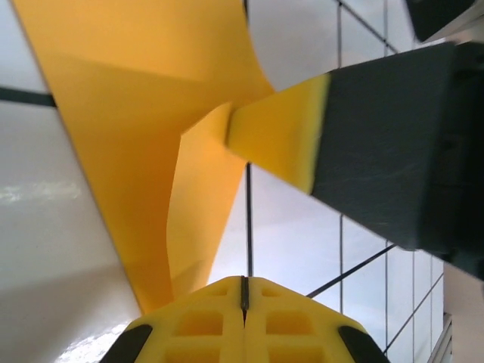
### Sighting down the gripper, is the paper at pixel column 136, row 113 within 1 inch of that line? Answer yes or no.
no

### How far does the camera sit from the paper at pixel column 136, row 113, in inches? Roughly is fine.
approximately 4 inches

